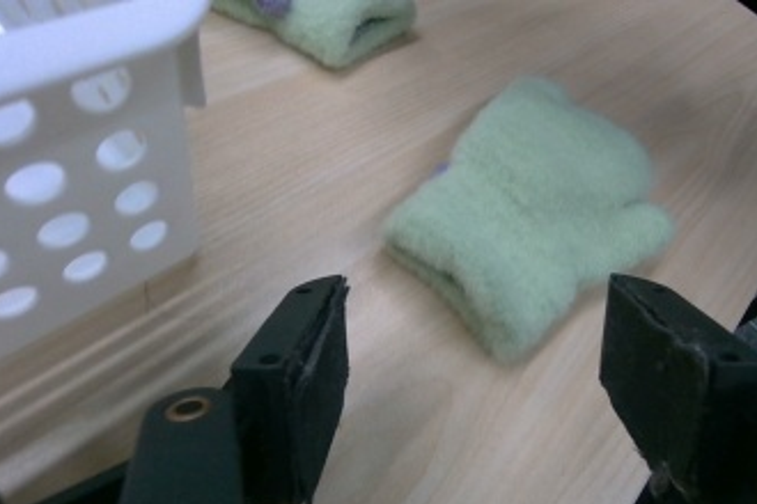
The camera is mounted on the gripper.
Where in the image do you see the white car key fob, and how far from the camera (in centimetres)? White car key fob not found.
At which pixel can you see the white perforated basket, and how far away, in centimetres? (65, 172), 8.8 cm
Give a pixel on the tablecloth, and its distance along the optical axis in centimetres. Tablecloth not found.
